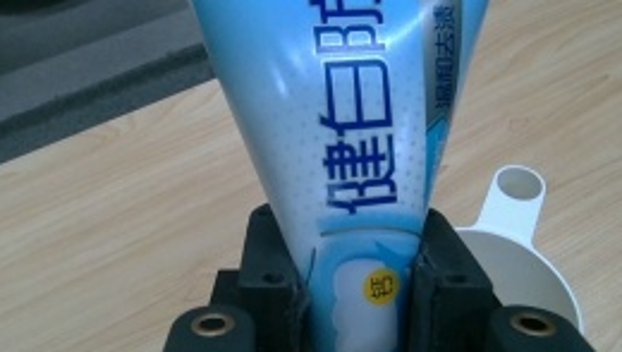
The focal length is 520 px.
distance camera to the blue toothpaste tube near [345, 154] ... 0.082m.
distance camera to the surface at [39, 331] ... 0.297m.
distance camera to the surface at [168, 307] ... 0.307m.
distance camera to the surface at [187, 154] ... 0.393m.
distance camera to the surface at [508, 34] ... 0.485m.
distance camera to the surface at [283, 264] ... 0.084m.
